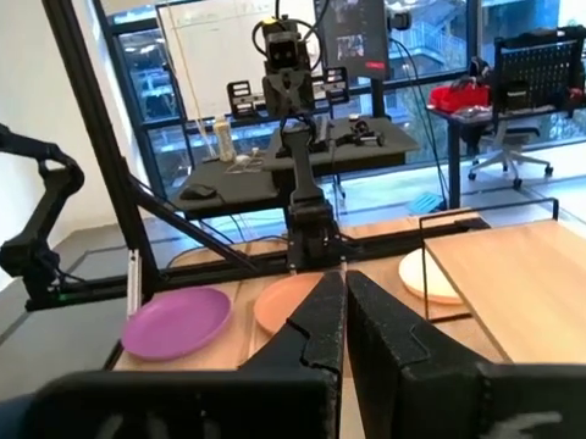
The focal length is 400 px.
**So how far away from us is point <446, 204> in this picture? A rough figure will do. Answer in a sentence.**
In camera coordinates, point <446, 204> has a depth of 284 cm.

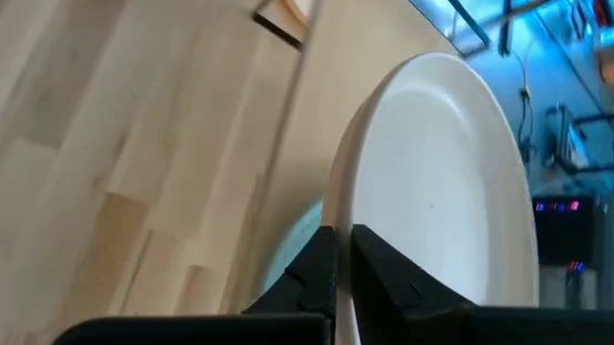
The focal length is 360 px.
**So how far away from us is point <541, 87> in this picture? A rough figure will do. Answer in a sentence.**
In camera coordinates, point <541, 87> has a depth of 306 cm.

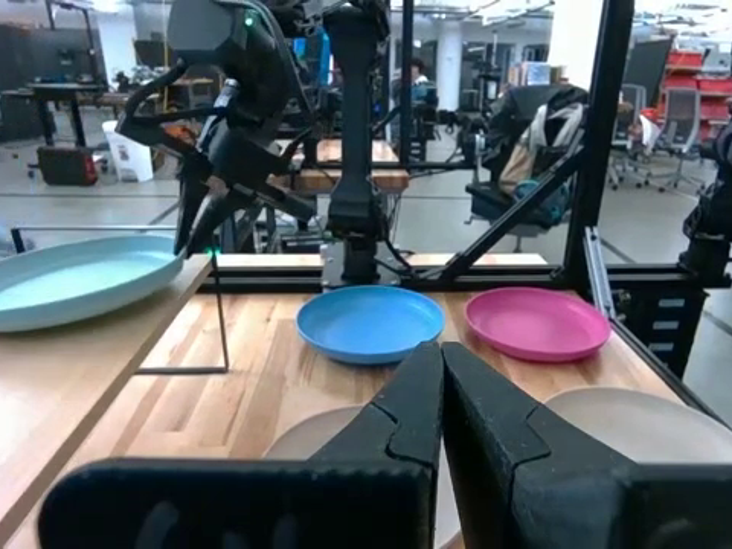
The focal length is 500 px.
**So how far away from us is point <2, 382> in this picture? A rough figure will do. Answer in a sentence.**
In camera coordinates, point <2, 382> has a depth of 33 cm.

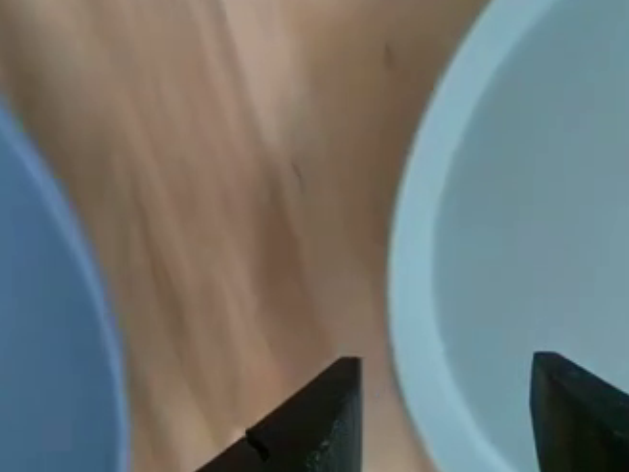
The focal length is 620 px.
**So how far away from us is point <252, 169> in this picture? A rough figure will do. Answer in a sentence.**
In camera coordinates, point <252, 169> has a depth of 15 cm.

